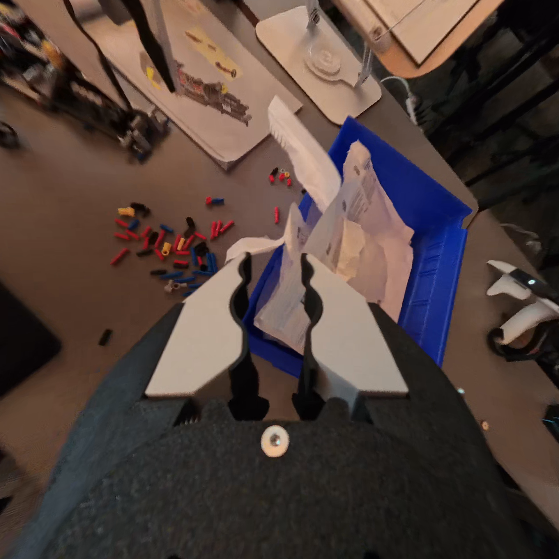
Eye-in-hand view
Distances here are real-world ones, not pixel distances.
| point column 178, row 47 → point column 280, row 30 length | 0.193 m |
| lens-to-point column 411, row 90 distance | 1.542 m |
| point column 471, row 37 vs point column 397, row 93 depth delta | 0.235 m |
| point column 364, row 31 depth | 0.282 m |
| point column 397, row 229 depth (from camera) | 0.369 m |
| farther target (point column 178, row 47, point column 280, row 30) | point column 280, row 30 |
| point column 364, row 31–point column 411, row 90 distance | 1.751 m |
